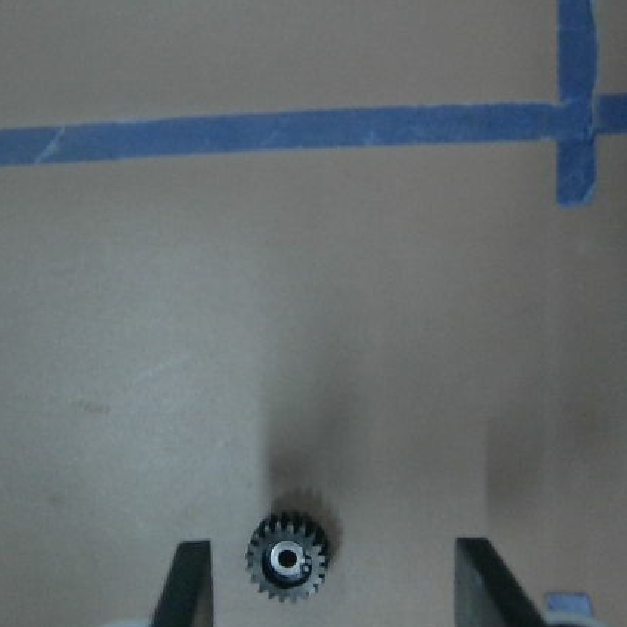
Q1. Let me know whether the small black bearing gear at (289, 549) exceeds 0.9 cm in width.
A1. Yes.

